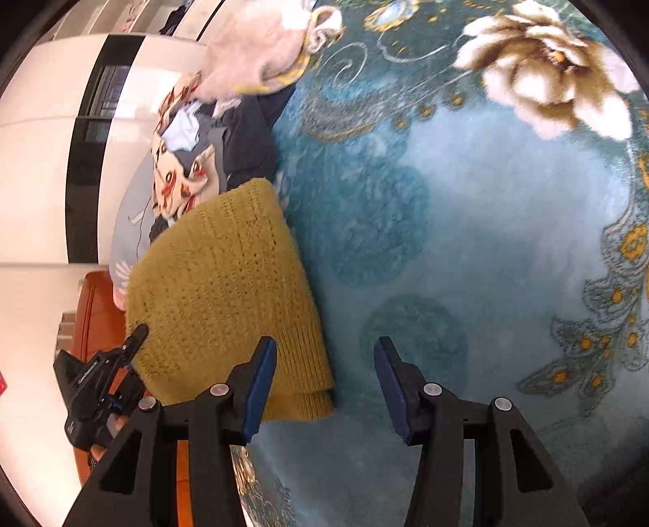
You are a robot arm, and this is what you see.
measured depth of the bedspread at (465, 227) (inches): 5.8
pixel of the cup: no cup in view
